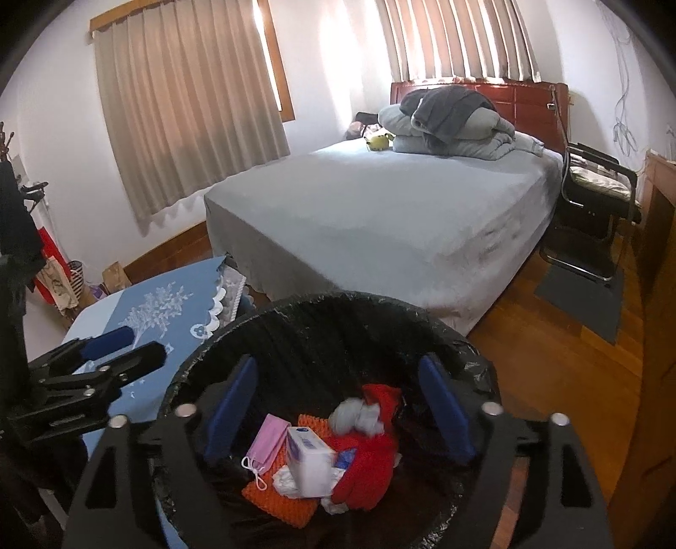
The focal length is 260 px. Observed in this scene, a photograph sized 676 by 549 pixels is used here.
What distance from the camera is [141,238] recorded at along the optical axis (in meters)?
1.754

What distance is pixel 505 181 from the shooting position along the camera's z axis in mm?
750

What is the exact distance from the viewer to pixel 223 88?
60.94 inches

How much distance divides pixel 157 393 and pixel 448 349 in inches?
14.03

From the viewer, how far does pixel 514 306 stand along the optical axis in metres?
0.898

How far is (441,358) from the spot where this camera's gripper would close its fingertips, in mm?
153

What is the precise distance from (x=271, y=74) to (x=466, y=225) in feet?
8.035

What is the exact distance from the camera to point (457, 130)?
3.285 ft

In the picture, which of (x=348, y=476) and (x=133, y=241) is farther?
(x=133, y=241)

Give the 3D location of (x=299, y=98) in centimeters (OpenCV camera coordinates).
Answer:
(-40.0, -192.6, 210.7)

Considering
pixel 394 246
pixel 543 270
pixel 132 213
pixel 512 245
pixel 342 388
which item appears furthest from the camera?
pixel 132 213

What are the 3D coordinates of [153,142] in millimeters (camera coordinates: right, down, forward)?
(-1481, -1162, 1429)

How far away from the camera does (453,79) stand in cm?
155.7

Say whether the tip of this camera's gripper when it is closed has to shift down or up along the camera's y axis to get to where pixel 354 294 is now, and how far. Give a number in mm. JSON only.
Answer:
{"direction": "up", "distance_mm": 28}

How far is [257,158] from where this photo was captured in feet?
6.799

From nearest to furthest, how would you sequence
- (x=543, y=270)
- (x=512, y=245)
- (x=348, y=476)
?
(x=348, y=476) < (x=512, y=245) < (x=543, y=270)

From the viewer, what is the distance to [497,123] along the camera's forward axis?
95.8cm

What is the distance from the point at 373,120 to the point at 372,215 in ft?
7.898

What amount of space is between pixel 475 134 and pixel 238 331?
1.327m

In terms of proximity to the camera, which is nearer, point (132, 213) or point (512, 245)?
point (512, 245)

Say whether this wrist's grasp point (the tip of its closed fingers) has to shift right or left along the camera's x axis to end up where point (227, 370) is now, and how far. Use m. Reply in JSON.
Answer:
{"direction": "left", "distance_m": 0.144}

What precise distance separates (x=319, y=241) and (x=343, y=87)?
9.066 feet

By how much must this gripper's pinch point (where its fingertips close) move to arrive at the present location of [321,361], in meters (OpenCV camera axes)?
(-0.024, 0.061, 0.206)

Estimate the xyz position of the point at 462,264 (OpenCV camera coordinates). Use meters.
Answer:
(0.278, -0.053, 0.539)

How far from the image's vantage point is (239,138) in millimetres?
1864

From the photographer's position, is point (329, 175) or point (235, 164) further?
point (235, 164)

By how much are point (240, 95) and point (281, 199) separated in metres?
1.668
